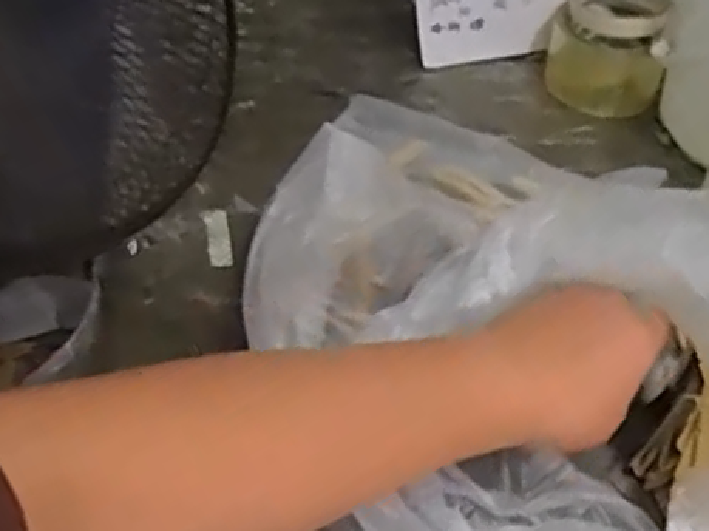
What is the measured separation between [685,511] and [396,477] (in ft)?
0.520

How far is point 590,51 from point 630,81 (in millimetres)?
43

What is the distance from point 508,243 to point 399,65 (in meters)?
0.373

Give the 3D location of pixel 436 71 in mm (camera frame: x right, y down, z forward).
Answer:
(74, -175, 846)

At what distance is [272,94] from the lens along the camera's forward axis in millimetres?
800

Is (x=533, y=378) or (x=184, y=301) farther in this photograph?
(x=184, y=301)

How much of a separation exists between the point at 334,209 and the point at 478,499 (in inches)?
6.99

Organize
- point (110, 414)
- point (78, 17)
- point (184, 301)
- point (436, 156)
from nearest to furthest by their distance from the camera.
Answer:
point (110, 414), point (184, 301), point (436, 156), point (78, 17)

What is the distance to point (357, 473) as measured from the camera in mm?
401

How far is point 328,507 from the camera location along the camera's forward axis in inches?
15.92

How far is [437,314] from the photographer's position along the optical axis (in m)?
0.505

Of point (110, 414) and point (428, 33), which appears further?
point (428, 33)

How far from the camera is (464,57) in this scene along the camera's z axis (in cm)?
85.5

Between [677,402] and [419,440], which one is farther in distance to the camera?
[677,402]

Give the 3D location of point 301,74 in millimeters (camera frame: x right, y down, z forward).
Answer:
(-44, -163, 812)

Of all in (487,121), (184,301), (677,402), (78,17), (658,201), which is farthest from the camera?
(78,17)

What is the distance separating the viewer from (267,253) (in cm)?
53.9

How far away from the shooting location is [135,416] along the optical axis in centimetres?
35.8

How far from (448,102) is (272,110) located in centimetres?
15.0

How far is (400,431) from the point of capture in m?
0.403

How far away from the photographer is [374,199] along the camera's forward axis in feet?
1.762

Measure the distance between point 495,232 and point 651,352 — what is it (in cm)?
11.0

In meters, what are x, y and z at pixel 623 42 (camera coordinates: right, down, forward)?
(0.233, -0.194, 0.800)
